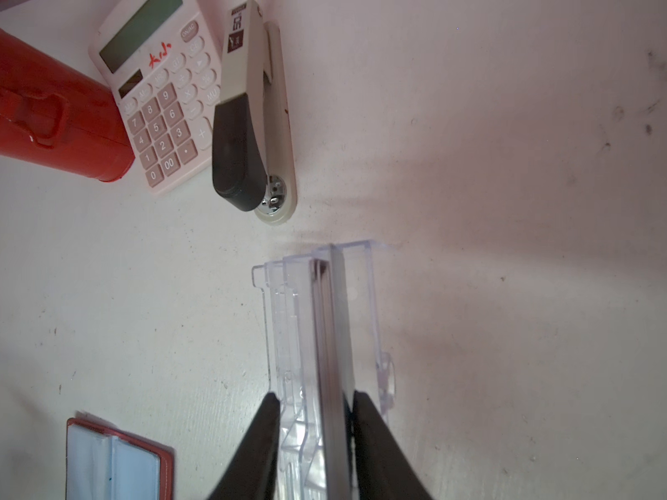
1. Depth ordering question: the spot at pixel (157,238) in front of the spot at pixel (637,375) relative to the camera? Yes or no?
No.
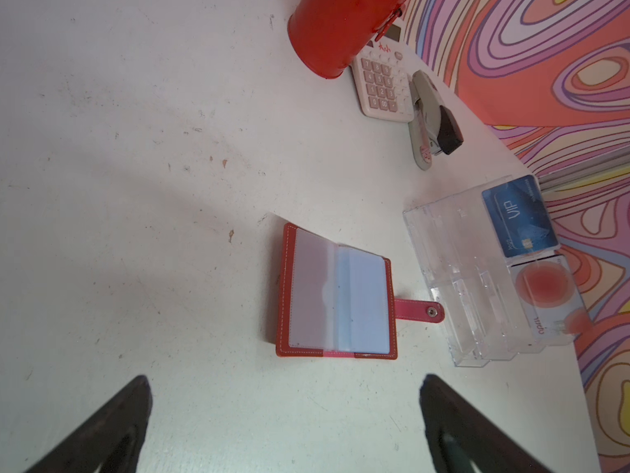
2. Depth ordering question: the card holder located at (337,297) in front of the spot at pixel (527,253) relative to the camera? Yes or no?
Yes.
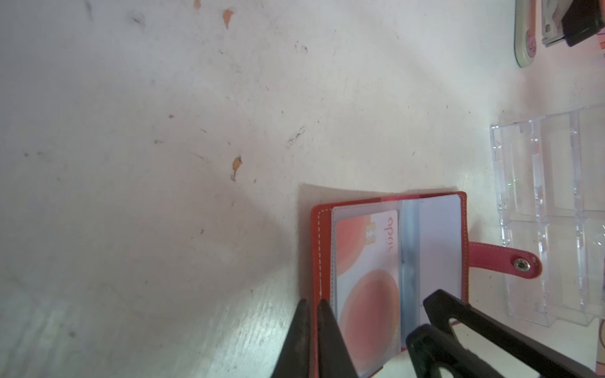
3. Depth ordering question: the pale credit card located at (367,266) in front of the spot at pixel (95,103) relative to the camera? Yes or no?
No.
